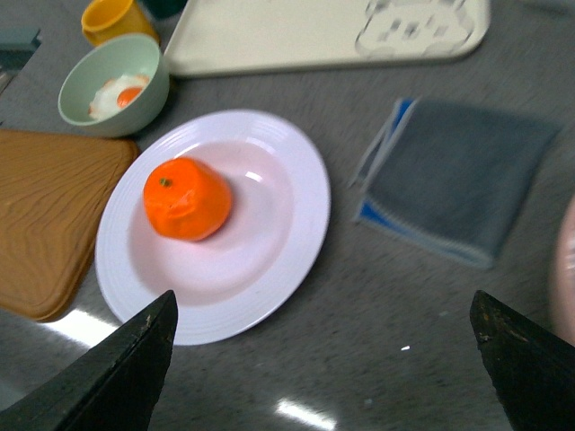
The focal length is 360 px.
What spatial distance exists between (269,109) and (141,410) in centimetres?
35.8

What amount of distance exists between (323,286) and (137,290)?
0.157m

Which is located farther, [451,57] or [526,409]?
[451,57]

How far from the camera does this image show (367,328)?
267 millimetres

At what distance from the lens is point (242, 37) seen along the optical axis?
0.459 m

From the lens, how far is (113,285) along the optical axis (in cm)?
30.9

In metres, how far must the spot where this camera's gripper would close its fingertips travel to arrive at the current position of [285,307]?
0.199

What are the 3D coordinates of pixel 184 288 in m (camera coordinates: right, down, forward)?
(-0.090, 0.060, 0.312)

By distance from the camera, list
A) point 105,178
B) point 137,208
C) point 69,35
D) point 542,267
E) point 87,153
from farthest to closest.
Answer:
point 69,35 > point 87,153 > point 105,178 > point 137,208 > point 542,267

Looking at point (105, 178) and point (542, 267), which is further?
point (105, 178)

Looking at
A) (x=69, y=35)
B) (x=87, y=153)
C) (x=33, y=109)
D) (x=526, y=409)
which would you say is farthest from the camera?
(x=69, y=35)

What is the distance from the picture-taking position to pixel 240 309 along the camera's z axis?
0.880 feet

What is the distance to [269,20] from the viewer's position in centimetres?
45.9

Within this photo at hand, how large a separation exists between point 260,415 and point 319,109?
0.289m

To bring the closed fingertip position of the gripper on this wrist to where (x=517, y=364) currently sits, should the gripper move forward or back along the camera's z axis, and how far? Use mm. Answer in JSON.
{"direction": "back", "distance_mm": 19}

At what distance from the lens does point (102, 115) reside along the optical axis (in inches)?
16.73

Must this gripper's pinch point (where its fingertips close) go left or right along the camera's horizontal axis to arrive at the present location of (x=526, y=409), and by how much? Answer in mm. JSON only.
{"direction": "right", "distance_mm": 46}

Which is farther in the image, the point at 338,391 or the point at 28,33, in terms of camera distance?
the point at 28,33

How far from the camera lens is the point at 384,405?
0.243m

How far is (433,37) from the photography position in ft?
1.209

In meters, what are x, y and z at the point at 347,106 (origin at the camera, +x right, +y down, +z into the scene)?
(0.061, -0.117, 0.367)

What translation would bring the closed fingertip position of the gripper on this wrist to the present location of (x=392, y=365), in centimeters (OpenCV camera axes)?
(6.6, 8.1, 15.1)

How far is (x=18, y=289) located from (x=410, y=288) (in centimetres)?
38.1

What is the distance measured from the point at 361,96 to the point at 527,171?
0.173m

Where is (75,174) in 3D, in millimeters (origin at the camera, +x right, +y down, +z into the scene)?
(-249, -53, 417)

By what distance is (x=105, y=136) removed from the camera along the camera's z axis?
416 millimetres

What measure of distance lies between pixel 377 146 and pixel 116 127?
0.936 ft
